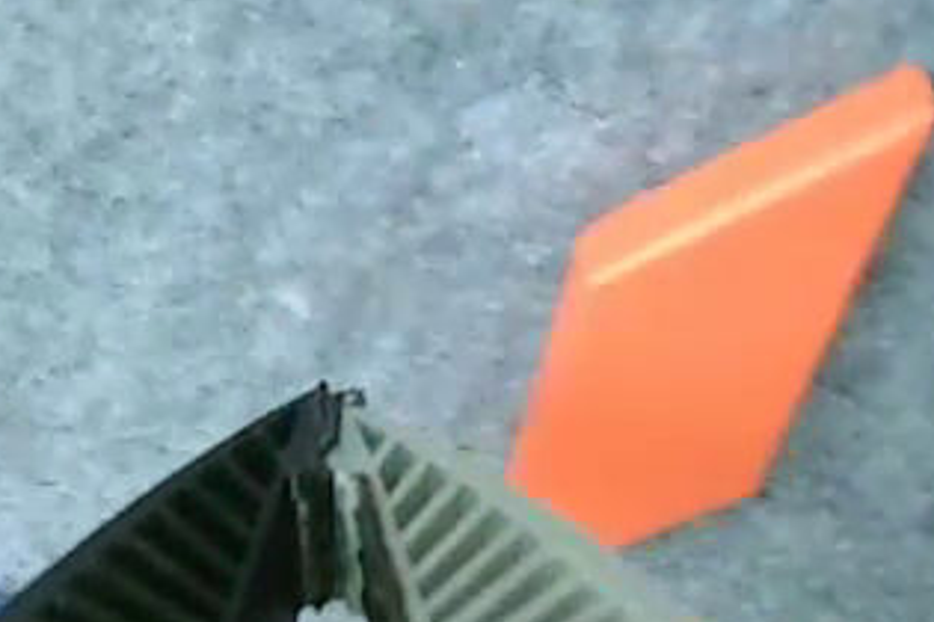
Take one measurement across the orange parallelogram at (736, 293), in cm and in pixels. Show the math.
Actual size ~ 2.4 cm
Edges: (595, 226), (830, 339)
Apparent size = sqrt((830 - 595)**2 + (339 - 226)**2) = 261 px
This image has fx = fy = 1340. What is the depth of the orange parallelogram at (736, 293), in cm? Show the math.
Depth = focal length * actual size / apparent size = 1340 * 2.4 / 261 = 12.3 cm
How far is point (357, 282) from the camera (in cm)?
13.7
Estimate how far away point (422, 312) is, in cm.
13.9
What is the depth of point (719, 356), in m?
0.128
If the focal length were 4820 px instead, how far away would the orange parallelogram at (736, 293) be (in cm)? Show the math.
Depth = focal length * actual size / apparent size = 4820 * 2.4 / 261 = 44.3 cm
